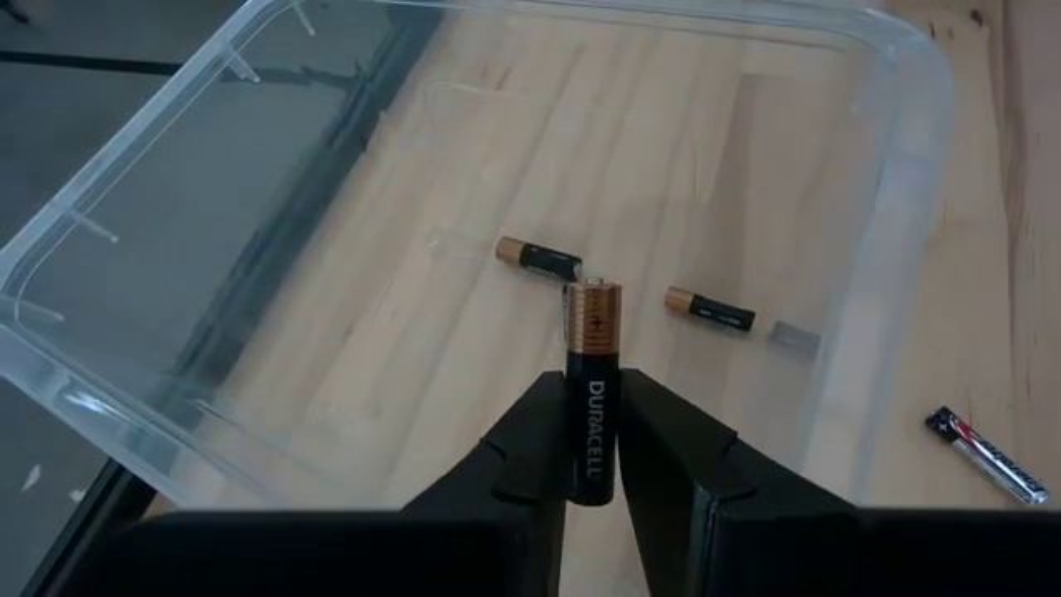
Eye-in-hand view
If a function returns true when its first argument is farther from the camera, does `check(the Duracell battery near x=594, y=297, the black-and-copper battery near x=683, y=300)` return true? no
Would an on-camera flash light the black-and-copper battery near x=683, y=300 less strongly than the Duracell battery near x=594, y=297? yes
